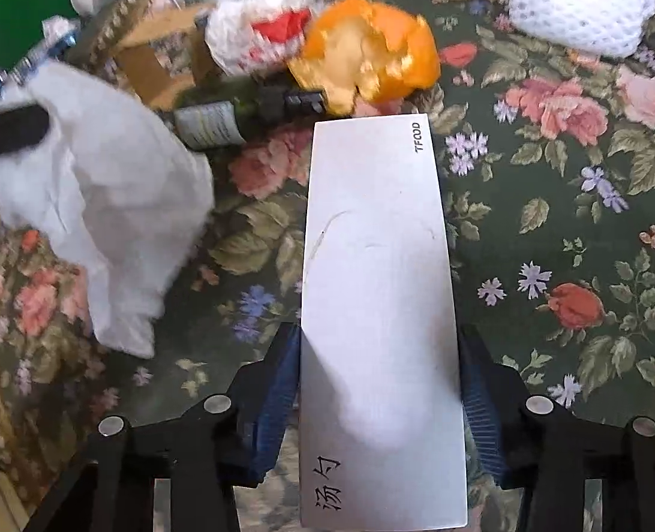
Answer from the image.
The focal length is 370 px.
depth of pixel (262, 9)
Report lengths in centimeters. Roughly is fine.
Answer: 16 cm or so.
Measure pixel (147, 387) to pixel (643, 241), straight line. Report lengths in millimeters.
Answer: Around 259 mm, point to point.
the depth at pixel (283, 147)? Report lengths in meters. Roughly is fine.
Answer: The depth is 0.21 m.
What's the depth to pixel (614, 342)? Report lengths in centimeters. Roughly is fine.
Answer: Around 11 cm.
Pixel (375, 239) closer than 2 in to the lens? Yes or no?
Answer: no
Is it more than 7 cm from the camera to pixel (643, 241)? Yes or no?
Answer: yes
